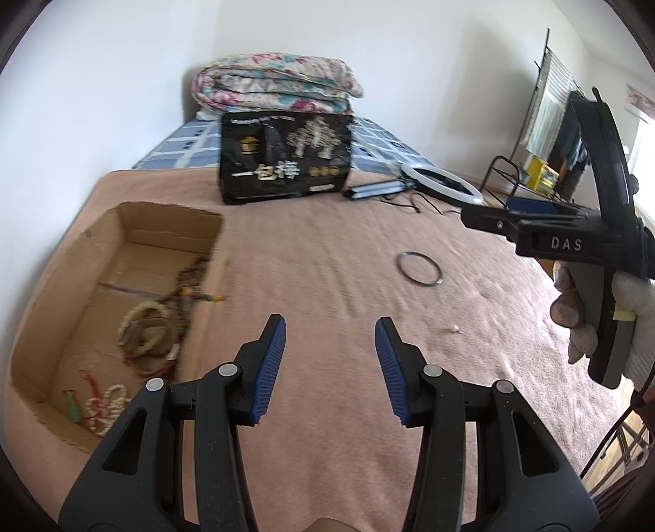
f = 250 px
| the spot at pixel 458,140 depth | 168.0cm. |
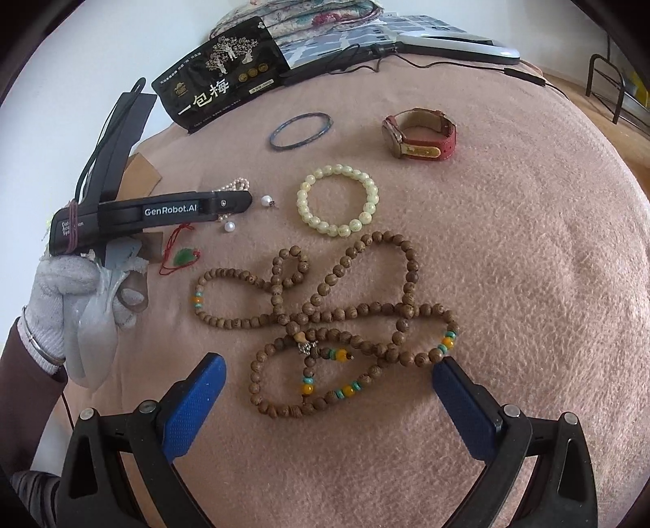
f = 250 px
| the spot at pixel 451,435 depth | 8.8cm. |
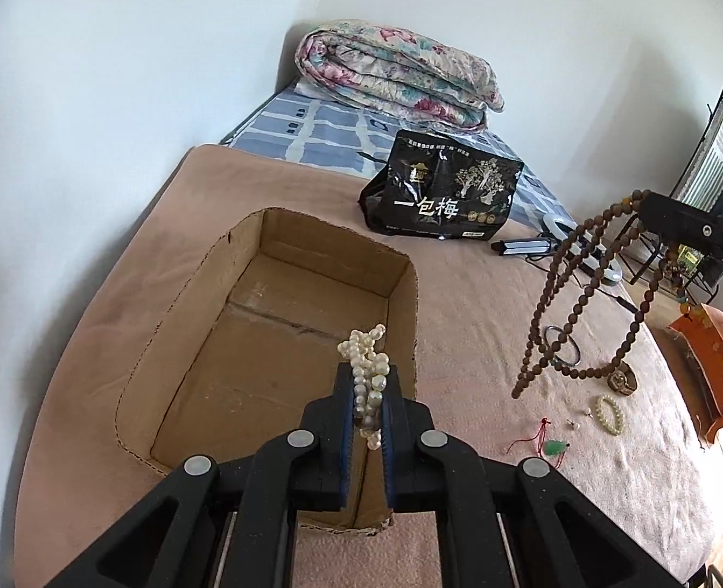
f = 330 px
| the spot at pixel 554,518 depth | 4.7cm. |
